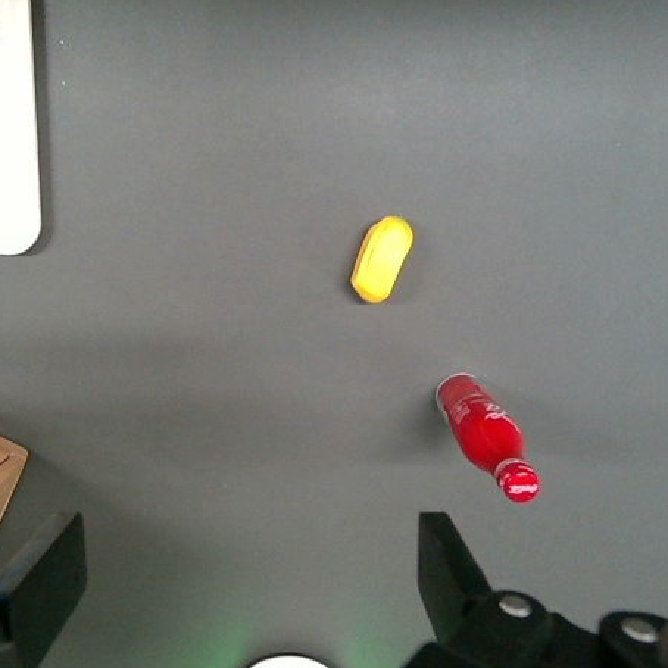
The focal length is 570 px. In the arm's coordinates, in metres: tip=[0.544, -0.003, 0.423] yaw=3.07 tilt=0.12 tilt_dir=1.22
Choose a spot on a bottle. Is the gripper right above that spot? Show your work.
Bottle: pixel (484, 436)
Where the gripper would land: (286, 279)
Offset right in the image ~ 0.168 m
Offset up in the image ~ -0.117 m
Image right, in the arm's axes = (cos(yaw), sin(yaw)) = (cos(3.07), sin(3.07)) = (-0.997, 0.072)
Image up, in the arm's axes = (-sin(yaw), cos(yaw)) = (-0.072, -0.997)
Move = offset right * image right + offset up * image up = 0.168 * (-0.997, 0.072) + (-0.117) * (-0.072, -0.997) = (-0.159, 0.129) m
Goal = tip + move = (0.544, -0.003) + (-0.159, 0.129) = (0.385, 0.126) m
Length of the move = sqrt((-0.159)**2 + 0.129**2) = 0.205 m
Lined up (within 0.02 m)? 0.205 >= 0.02, so no
